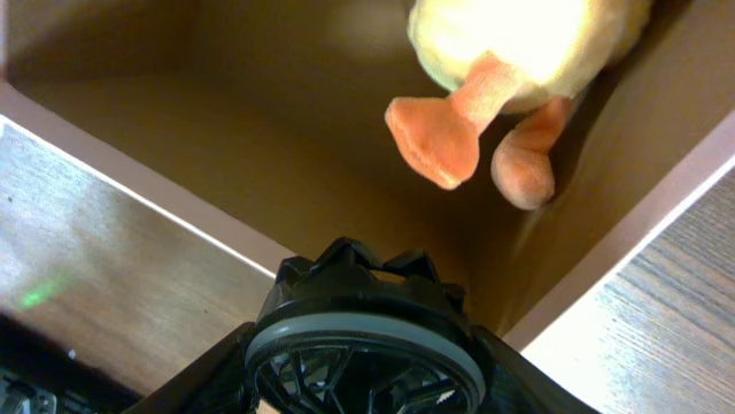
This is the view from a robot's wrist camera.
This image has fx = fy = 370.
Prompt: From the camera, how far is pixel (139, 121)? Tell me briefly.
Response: Roughly 14 centimeters from the viewpoint.

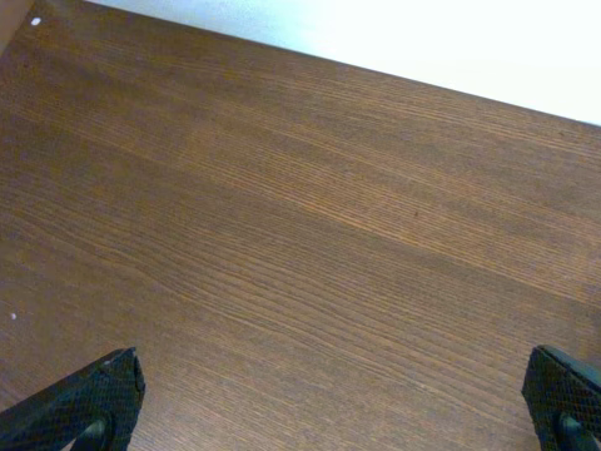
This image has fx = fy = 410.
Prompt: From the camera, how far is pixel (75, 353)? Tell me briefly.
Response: Roughly 37 centimeters from the viewpoint.

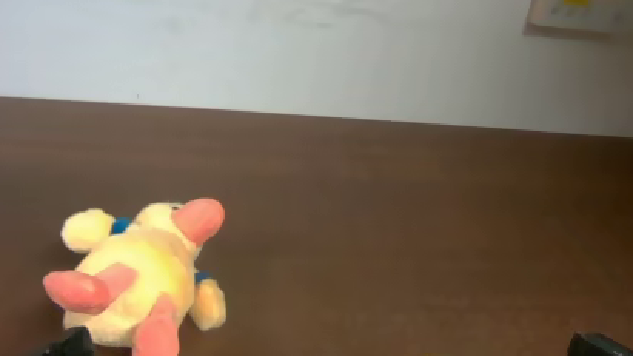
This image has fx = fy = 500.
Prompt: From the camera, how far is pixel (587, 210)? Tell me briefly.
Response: Roughly 50 centimeters from the viewpoint.

